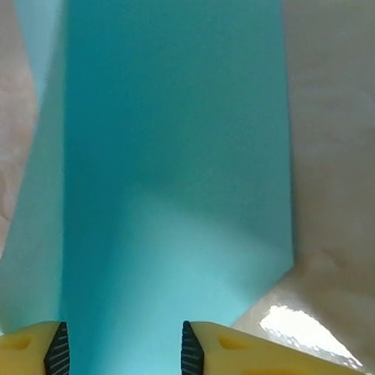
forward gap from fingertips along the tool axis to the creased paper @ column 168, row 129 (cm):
4.5
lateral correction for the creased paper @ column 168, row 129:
right
